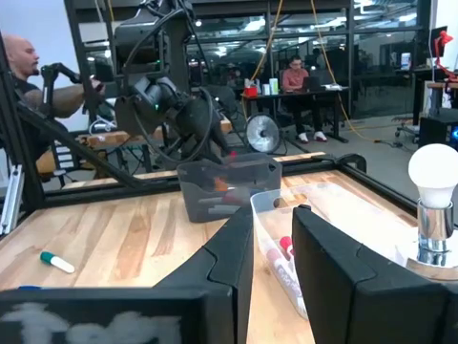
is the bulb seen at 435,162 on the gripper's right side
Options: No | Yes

Yes

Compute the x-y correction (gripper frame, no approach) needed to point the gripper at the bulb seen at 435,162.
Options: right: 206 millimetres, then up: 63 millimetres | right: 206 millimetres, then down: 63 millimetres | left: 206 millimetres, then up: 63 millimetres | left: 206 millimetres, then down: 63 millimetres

right: 206 millimetres, then down: 63 millimetres

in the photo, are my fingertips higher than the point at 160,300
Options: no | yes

yes

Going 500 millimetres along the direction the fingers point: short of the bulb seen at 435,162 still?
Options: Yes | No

No

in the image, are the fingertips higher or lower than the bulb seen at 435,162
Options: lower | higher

lower

